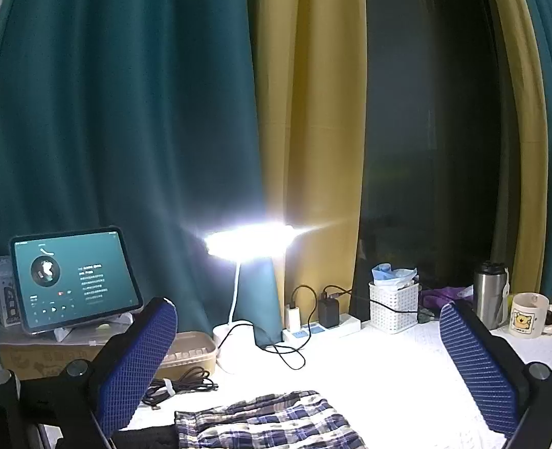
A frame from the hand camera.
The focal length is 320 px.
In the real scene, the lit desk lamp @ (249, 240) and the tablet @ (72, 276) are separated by 33.9cm, point to point.
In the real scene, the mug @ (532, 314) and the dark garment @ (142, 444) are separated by 78.1cm, point to point.
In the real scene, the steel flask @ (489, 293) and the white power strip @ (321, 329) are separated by 41.0cm, point to point.
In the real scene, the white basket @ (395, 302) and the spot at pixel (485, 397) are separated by 67.1cm, point to point.
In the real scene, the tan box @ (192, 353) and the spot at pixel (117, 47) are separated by 60.9cm, point to point.
